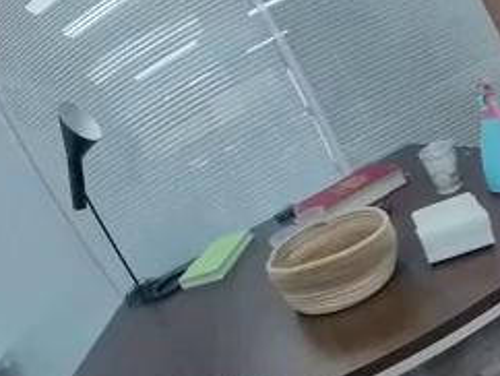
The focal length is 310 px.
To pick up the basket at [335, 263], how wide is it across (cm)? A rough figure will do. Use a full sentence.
The span of the basket at [335, 263] from edge to edge is 19 centimeters.
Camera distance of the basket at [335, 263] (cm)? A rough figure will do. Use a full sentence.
Relative to the camera, the basket at [335, 263] sits at a depth of 40 centimeters.
